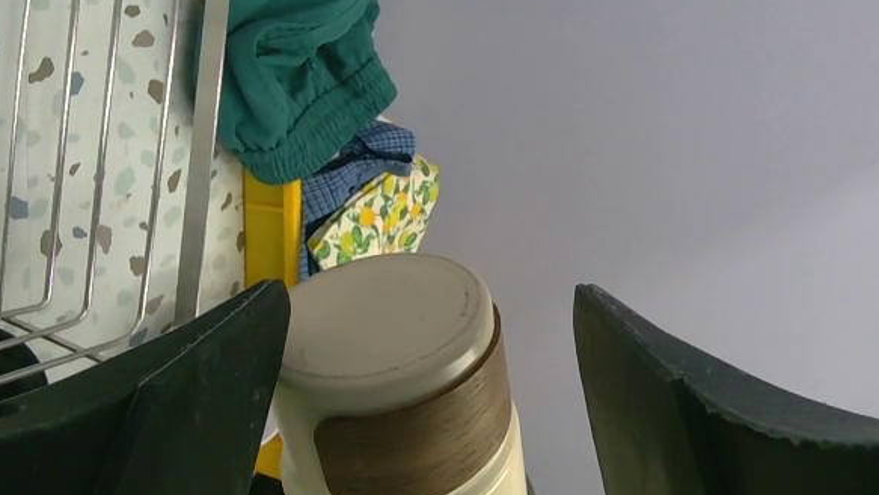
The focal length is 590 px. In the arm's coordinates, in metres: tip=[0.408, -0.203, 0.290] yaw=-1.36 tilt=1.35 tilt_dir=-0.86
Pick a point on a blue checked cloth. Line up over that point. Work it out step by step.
Blue checked cloth: pixel (380, 150)
Going straight down, the gripper lands: left of the image
Gap right in the image: about 0.388 m
Gap up in the image: about -0.084 m
Image right, in the arm's axes = (cos(yaw), sin(yaw)) = (cos(-1.36), sin(-1.36)) = (0.209, -0.978)
Image up, in the arm's axes = (-sin(yaw), cos(yaw)) = (0.978, 0.209)
Move = gap right * image right + gap up * image up = 0.388 * (0.209, -0.978) + (-0.084) * (0.978, 0.209) = (-0.001, -0.397) m
Goal = tip + move = (0.408, -0.203) + (-0.001, -0.397) = (0.407, -0.600) m
Length of the move = sqrt((-0.001)^2 + (-0.397)^2) = 0.397 m
Lined up to begin with (within 0.02 m)? 0.397 >= 0.02, so no
